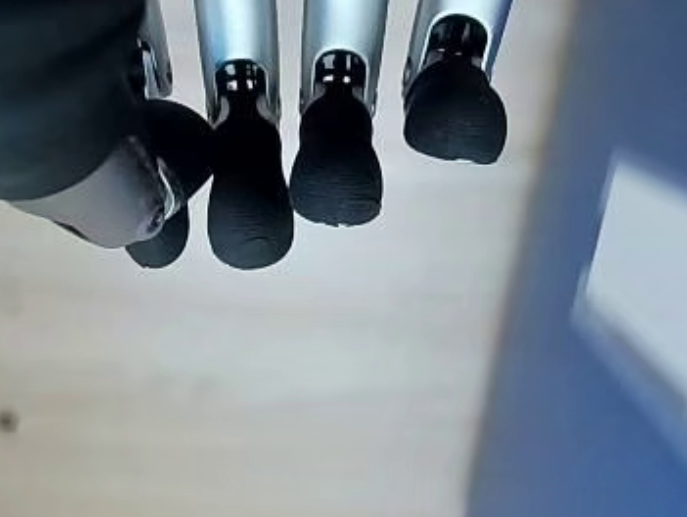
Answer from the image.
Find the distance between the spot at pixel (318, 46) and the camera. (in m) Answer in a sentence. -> It's roughly 0.144 m from the lens.
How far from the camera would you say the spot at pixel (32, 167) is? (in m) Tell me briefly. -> Roughly 0.063 m from the viewpoint.
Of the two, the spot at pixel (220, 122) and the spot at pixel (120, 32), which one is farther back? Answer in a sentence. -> It's the spot at pixel (220, 122).
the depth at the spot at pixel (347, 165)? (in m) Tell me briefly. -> Close to 0.115 m.
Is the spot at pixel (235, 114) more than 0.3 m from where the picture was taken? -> no
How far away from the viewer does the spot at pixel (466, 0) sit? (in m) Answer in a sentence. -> It's about 0.128 m away.
